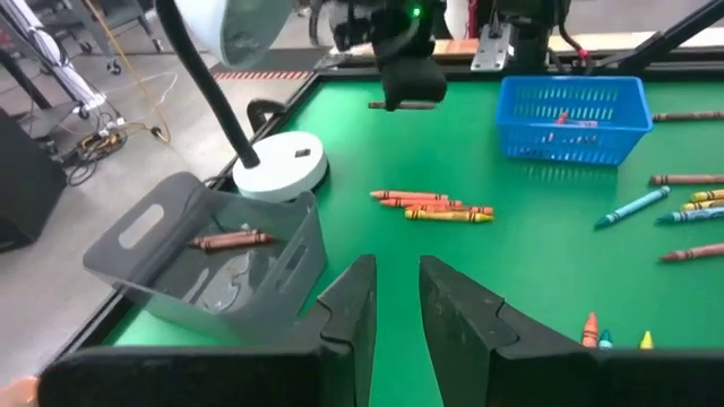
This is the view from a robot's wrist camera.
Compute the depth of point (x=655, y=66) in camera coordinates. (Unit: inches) about 20.0 in
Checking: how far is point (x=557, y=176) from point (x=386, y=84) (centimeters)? about 22.2 cm
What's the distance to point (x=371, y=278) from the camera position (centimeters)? about 8.7 cm
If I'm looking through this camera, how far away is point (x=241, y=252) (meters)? about 0.415 m
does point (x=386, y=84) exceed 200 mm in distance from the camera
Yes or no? yes
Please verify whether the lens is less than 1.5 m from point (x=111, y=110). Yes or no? no
